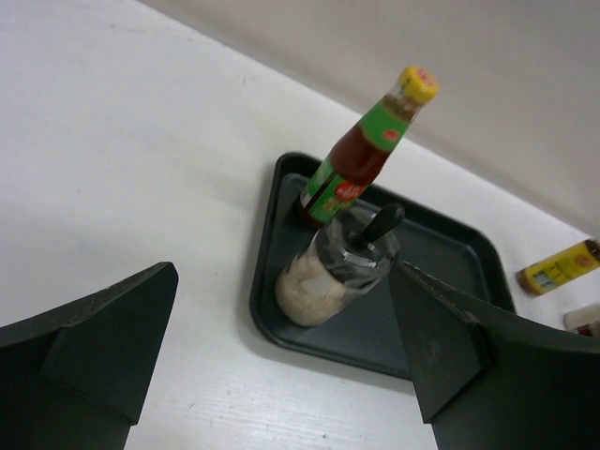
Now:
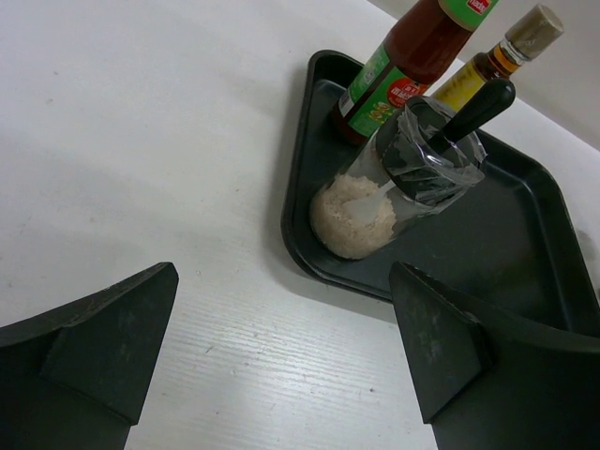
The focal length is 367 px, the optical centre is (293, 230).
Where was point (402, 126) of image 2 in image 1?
[331, 233]
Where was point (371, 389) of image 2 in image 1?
[324, 436]
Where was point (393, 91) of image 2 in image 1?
[339, 190]
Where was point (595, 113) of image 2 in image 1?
[533, 181]
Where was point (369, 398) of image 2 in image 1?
[322, 444]
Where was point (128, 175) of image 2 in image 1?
[131, 268]
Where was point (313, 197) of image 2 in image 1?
[278, 276]
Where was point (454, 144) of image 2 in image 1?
[371, 244]
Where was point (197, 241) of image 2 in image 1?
[183, 318]
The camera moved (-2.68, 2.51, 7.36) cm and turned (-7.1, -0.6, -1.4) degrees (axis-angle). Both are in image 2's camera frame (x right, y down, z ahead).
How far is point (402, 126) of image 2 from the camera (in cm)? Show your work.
Match in image 1: (331, 233)
Lens distortion: small
Without the rotation = (331, 233) rotated by (7.1, 0.6, 1.4) degrees = (336, 188)
Parallax in x = 336 - 402 = -66 px
Pixels from centre = 336 - 293 = 43 px
Depth = (focal length * move right - pixels from centre * move ahead) / parallax = (367 * (-2.68) - 43 * 7.36) / (-66) = (-983.56 - 316.48) / (-66) = -1300.04 / (-66) = 19.7 cm
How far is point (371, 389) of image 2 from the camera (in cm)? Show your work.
Match in image 1: (324, 436)
Lens distortion: small
Without the rotation = (324, 436) rotated by (7.1, 0.6, 1.4) degrees = (322, 381)
Parallax in x = 322 - 371 = -49 px
Pixels from centre = 322 - 293 = 29 px
Depth = (focal length * move right - pixels from centre * move ahead) / parallax = (367 * (-2.68) - 29 * 7.36) / (-49) = (-983.56 - 213.44) / (-49) = -1197 / (-49) = 24.4 cm
